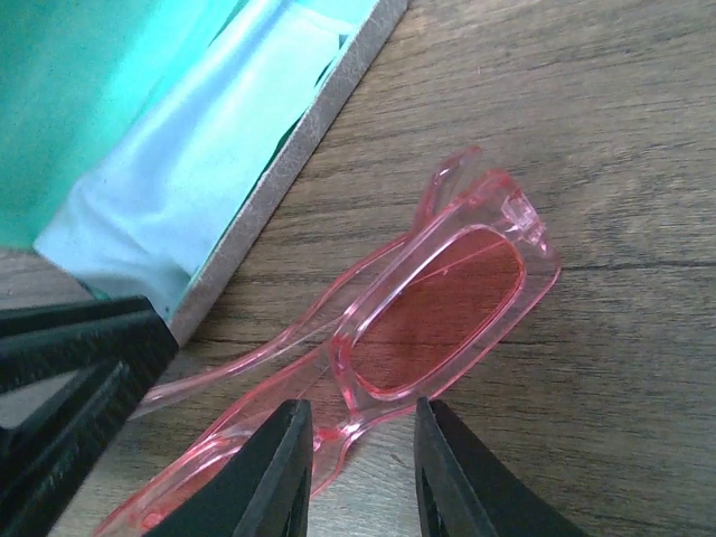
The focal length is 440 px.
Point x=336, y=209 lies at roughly 152 mm from the camera.
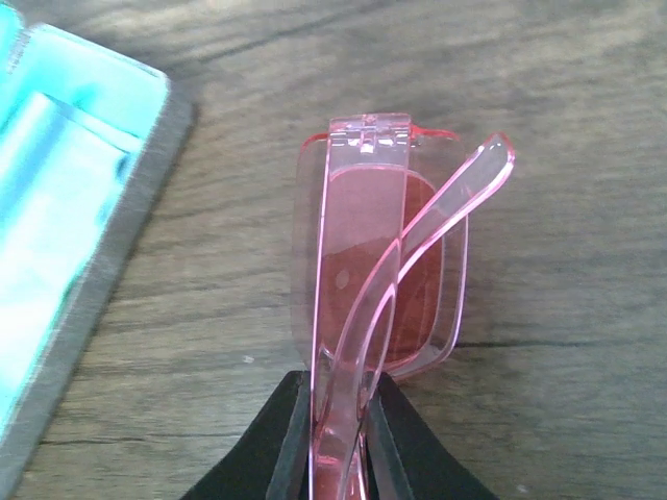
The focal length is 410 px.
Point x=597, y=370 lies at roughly 98 mm from the camera.
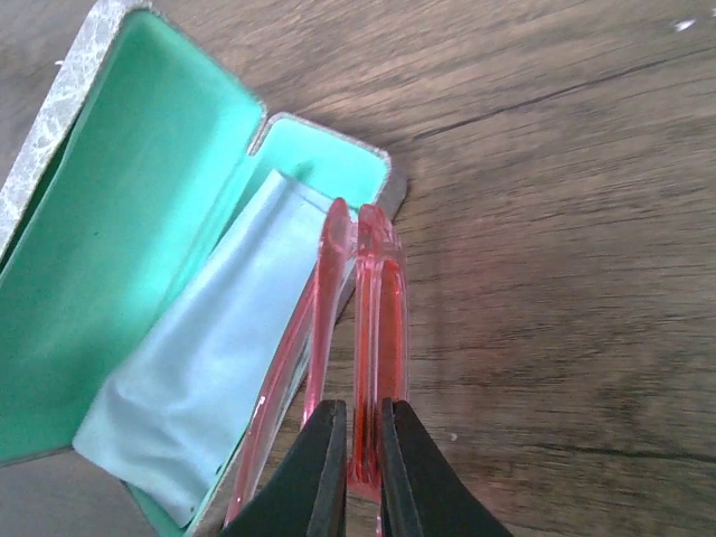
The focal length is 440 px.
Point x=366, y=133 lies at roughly 171 mm from the camera.
